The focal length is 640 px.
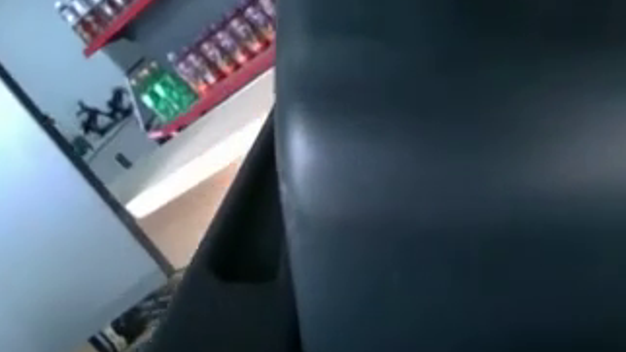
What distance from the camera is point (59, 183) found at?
635 mm

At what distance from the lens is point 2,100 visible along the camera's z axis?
59.7cm

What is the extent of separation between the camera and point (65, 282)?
669mm

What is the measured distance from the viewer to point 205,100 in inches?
89.93
